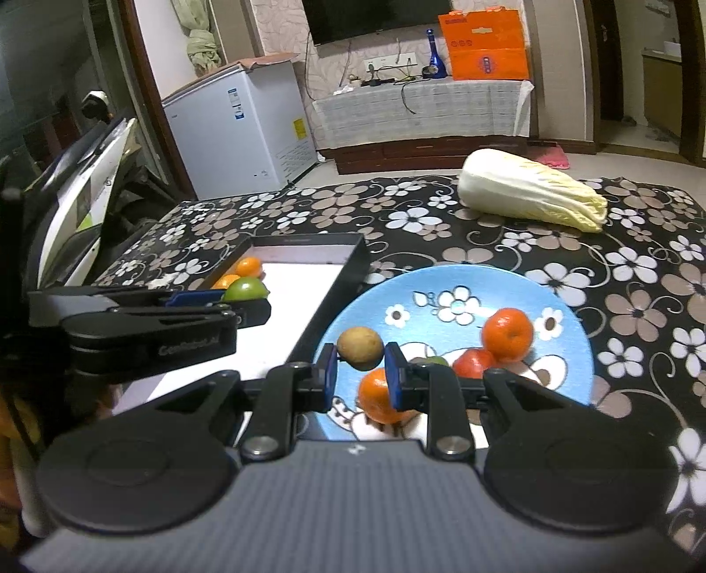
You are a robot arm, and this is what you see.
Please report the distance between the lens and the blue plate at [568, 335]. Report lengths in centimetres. 20.9 centimetres.
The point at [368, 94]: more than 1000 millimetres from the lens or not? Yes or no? Yes.
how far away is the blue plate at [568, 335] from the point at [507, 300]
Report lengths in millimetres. 69 millimetres.
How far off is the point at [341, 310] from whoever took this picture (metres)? 0.307 metres.
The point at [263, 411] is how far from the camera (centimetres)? 6.9 centimetres.
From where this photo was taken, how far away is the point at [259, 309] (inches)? 7.8 inches.
